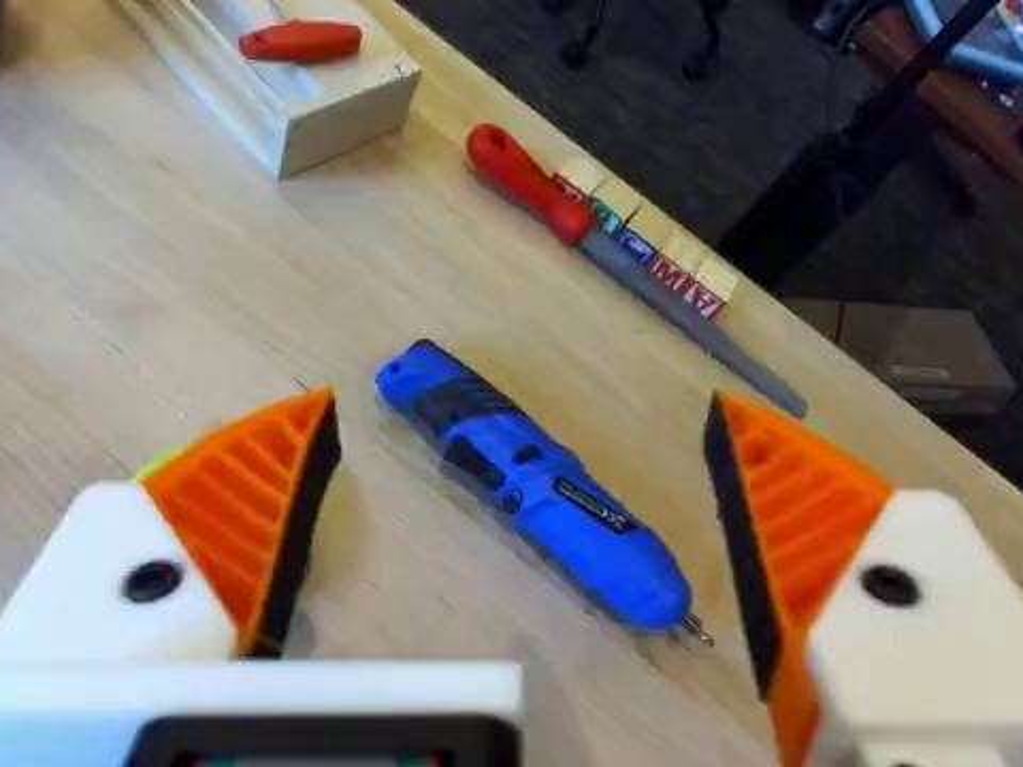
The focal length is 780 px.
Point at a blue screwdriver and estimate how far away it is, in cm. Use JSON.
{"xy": [516, 467], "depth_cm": 40.6}
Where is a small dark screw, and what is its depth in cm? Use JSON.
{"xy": [156, 578], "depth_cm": 12.0}
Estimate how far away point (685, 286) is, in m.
0.55
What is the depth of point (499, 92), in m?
0.62
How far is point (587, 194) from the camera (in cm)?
55.2
